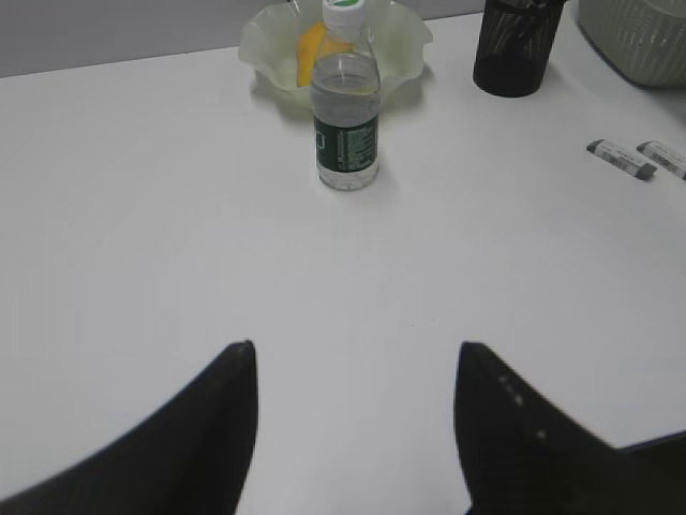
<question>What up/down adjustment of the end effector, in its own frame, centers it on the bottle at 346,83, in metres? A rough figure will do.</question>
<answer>up by 0.04 m</answer>
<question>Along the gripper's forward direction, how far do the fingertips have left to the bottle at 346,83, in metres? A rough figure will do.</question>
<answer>around 0.34 m</answer>
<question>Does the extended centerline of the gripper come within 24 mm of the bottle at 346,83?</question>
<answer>no</answer>
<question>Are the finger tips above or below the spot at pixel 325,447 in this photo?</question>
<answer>above</answer>
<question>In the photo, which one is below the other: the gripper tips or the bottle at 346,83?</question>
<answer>the gripper tips</answer>
